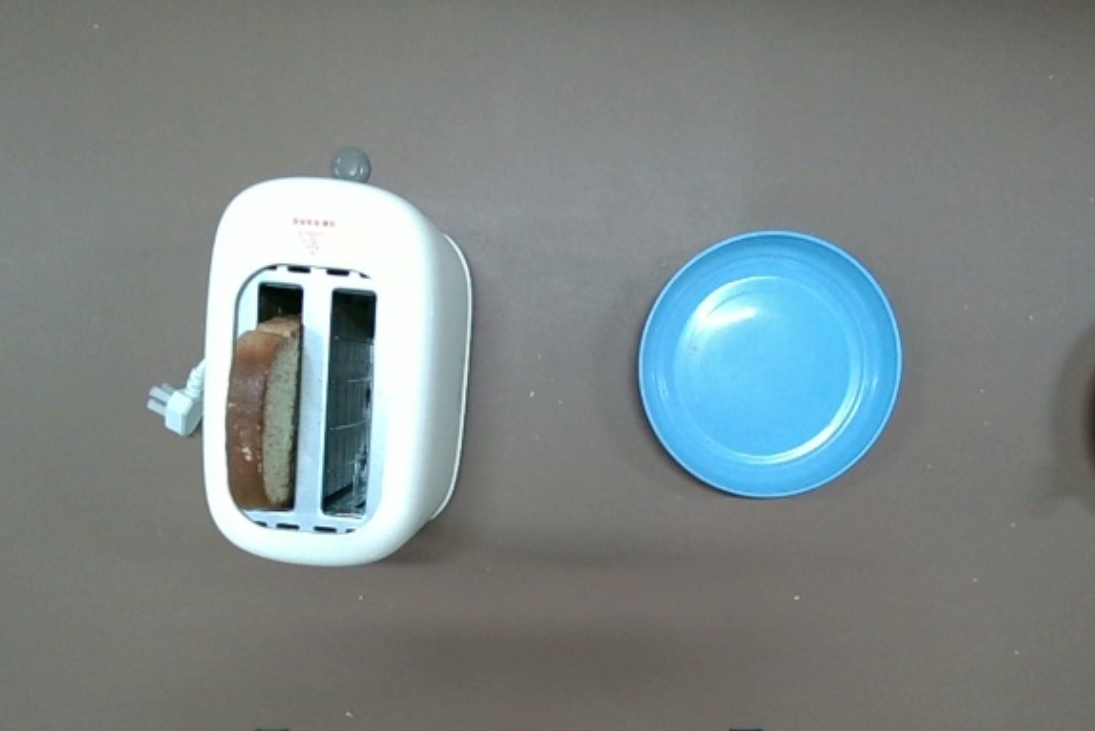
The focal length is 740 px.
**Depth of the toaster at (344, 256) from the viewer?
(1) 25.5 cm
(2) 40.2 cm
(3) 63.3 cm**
2

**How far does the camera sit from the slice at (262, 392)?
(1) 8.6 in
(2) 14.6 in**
2

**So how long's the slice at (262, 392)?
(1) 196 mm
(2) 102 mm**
2

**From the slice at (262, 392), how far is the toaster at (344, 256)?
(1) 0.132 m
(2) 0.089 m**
2

